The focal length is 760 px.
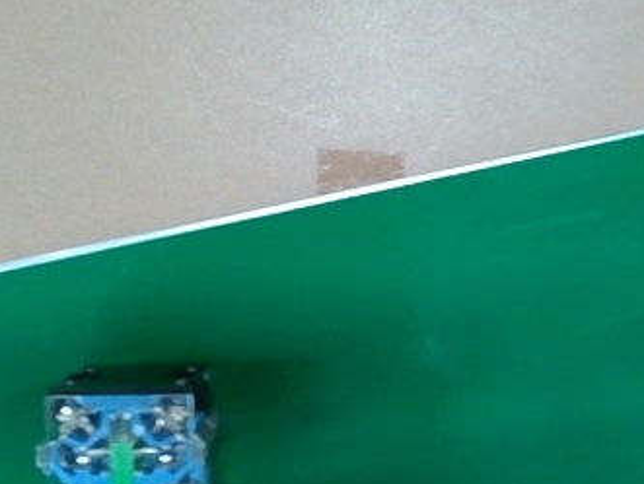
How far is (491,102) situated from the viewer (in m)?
0.25

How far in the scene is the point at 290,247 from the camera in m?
0.19

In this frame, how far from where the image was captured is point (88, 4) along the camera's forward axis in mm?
255

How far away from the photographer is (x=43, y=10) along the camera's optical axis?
255mm

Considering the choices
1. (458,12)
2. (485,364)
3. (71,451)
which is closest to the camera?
(71,451)

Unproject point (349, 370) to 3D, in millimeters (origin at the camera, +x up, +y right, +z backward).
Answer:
(-32, 7, -188)

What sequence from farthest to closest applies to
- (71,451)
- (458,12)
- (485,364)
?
(458,12)
(485,364)
(71,451)

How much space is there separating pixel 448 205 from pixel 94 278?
0.09 metres

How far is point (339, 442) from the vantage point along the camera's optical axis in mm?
190

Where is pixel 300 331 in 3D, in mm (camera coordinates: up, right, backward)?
(-22, -5, -188)

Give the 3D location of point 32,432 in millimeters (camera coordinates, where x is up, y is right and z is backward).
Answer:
(-48, -73, -190)

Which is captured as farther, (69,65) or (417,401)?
(69,65)

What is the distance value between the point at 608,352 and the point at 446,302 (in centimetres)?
4.3

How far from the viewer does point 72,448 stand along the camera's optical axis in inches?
6.24

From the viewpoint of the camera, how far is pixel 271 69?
10.04 inches

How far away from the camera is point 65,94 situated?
0.843ft

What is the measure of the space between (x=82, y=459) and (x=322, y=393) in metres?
0.06

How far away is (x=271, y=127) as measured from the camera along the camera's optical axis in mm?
256

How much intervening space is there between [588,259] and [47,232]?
0.18 metres

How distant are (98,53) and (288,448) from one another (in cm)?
14.8

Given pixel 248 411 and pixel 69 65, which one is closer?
pixel 248 411

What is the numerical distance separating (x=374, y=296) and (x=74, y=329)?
2.95 inches

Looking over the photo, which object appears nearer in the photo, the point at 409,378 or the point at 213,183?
the point at 409,378
